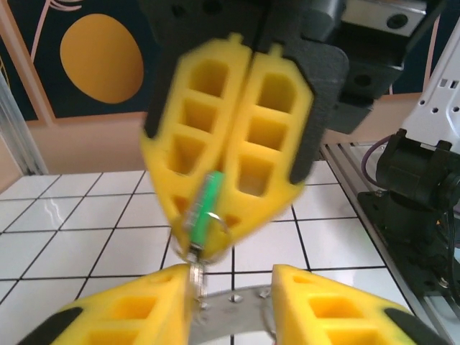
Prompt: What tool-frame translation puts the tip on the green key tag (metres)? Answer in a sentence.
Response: The fingertips will meet the green key tag after a gripper-frame move of 0.007 metres to the left, 0.032 metres up and 0.001 metres forward.

